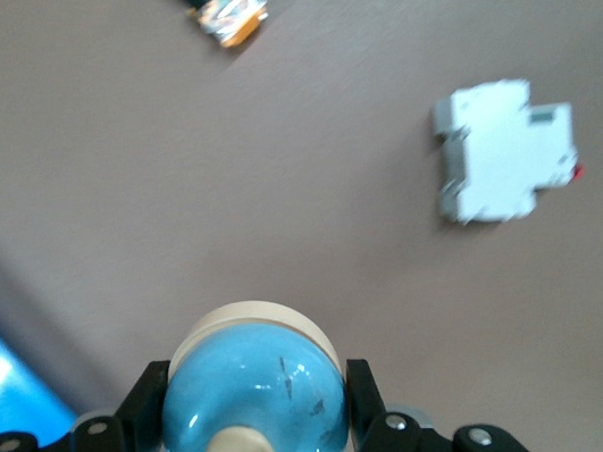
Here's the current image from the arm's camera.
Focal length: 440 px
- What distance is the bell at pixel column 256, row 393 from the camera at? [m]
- Approx. 0.122 meters
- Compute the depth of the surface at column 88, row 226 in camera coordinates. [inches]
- Approx. 11.4 inches
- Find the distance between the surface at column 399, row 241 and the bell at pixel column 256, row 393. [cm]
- Approx. 19.5 centimeters
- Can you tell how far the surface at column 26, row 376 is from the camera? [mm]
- Approx. 270 millimeters
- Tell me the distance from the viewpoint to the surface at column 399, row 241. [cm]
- Approx. 29.7 centimeters
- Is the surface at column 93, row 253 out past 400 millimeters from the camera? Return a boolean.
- False
